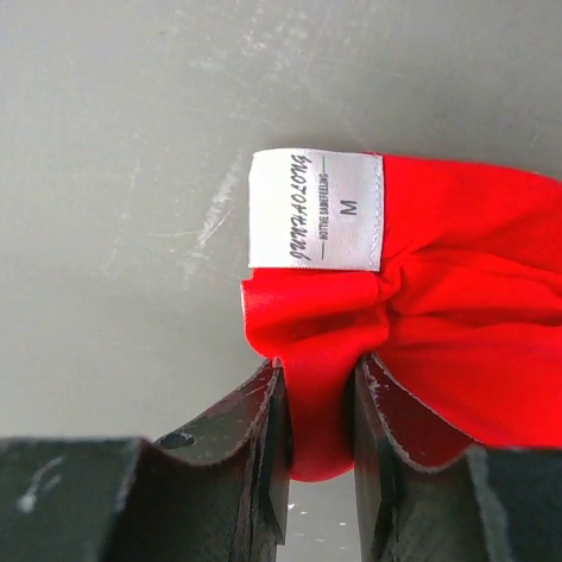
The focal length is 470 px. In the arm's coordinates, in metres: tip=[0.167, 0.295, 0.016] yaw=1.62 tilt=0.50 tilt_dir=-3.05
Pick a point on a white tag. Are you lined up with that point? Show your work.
White tag: at (315, 210)
Going straight down, the gripper lands at: (324, 352)
Error right in the image: about -0.002 m
Error up in the image: about 0.047 m
Image right, in the arm's axes = (cos(yaw), sin(yaw)) = (cos(1.62), sin(1.62)) = (-0.049, 0.999)
Image up, in the arm's axes = (-sin(yaw), cos(yaw)) = (-0.999, -0.049)
Move = error right * image right + error up * image up = -0.002 * (-0.049, 0.999) + 0.047 * (-0.999, -0.049) = (-0.047, -0.004) m
Goal = tip + move = (0.167, 0.295) + (-0.047, -0.004) = (0.120, 0.291) m
Distance to move = sqrt((-0.047)^2 + (-0.004)^2) = 0.047 m
Lined up (within 0.02 m)? 0.047 >= 0.02, so no
